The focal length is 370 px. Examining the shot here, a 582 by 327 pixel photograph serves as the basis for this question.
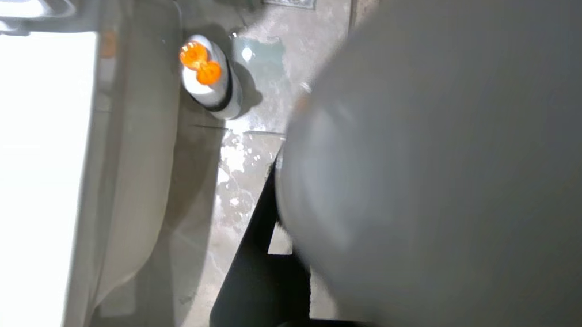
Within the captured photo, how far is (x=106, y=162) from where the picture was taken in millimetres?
313

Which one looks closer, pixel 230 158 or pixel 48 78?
pixel 48 78

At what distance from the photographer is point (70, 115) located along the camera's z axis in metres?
0.280

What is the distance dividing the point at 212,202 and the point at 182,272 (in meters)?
0.143

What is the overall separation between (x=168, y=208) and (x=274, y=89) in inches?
11.78

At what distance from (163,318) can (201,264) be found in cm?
12.2

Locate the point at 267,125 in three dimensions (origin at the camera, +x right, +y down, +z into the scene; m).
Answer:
(-0.044, -0.072, 0.705)

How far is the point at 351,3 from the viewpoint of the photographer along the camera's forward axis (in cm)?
71.3

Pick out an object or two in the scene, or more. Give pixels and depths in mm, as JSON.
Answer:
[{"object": "orange cap", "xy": [211, 78], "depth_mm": 420}]

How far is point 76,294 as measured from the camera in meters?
0.297

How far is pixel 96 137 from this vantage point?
0.293 metres

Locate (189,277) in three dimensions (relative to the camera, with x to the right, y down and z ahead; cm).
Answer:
(-19.1, 21.5, 69.5)

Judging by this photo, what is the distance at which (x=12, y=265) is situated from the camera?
0.284 m

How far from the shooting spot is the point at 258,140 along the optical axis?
70.4 cm

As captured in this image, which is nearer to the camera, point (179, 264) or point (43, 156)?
point (43, 156)

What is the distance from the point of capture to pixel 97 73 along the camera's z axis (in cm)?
28.6

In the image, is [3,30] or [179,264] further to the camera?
[179,264]

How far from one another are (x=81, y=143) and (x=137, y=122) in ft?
0.927
